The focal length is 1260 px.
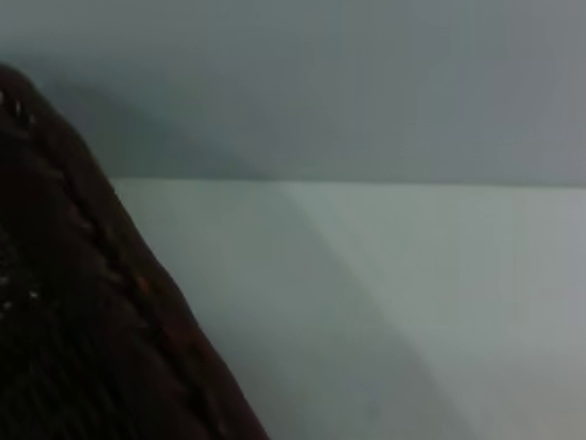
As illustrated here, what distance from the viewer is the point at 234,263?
0.43m

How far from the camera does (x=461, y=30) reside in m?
0.33

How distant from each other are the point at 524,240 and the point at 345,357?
6.5cm

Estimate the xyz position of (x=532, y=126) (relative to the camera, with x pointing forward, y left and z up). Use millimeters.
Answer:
(367, -68, 27)

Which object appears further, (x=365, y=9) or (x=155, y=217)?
(x=155, y=217)

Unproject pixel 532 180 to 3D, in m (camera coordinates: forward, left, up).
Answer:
(0.397, -0.073, 0.012)

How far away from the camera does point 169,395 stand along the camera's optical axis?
30.8cm

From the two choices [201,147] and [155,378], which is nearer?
[155,378]

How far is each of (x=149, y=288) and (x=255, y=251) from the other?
0.12m

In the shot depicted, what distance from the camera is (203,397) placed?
30.3 centimetres

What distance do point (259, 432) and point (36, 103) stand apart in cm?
12.7

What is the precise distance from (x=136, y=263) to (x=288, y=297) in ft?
0.34

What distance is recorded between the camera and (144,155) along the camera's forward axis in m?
0.45

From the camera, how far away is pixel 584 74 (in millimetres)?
335

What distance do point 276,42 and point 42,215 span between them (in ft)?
0.28

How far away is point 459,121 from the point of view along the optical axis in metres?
0.37

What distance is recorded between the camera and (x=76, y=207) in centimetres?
34.0

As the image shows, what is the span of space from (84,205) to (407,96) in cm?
9.9

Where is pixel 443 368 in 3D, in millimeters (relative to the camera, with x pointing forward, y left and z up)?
(383, -44, -44)

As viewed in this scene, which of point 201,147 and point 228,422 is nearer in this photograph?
point 228,422

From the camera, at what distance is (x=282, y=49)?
36.0cm
